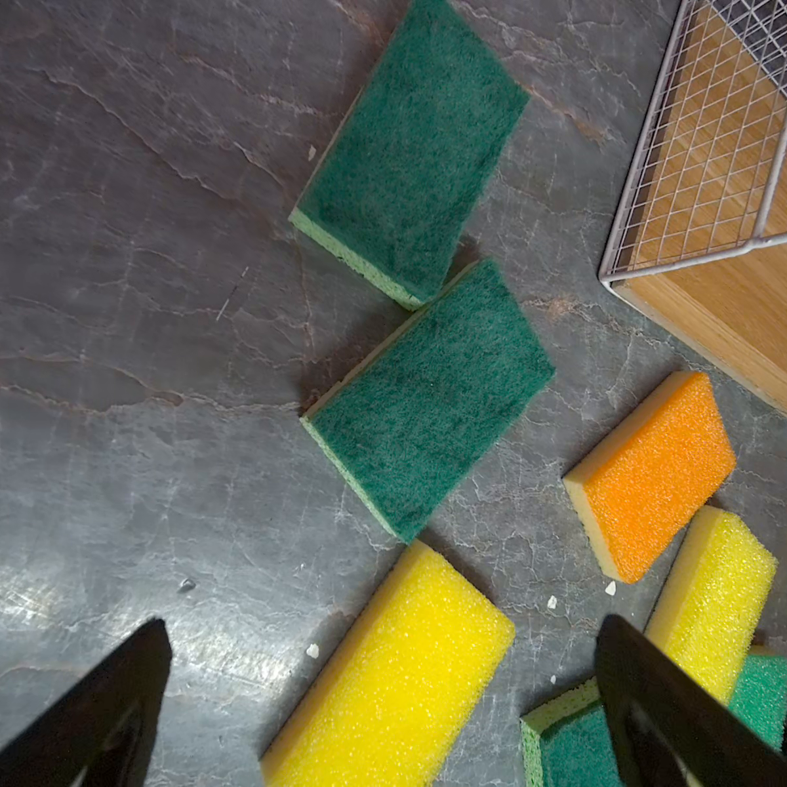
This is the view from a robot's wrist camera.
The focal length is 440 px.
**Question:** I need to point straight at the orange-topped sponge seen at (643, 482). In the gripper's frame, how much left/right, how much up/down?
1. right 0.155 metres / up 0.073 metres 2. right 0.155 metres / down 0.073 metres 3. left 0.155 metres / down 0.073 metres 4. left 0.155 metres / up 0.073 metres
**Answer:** 2.

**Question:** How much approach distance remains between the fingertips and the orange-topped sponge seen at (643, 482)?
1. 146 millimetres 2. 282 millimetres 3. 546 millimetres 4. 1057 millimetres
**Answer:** 1.

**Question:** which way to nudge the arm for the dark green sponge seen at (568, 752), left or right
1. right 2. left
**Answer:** 1.

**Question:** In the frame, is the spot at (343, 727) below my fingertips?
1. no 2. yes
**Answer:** 2.

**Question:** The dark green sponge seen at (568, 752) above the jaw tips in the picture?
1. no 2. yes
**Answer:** 1.

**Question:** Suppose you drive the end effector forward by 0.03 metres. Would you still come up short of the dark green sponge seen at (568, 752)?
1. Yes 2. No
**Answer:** 1.

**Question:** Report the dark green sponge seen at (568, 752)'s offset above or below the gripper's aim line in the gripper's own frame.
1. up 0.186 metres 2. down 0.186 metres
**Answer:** 2.

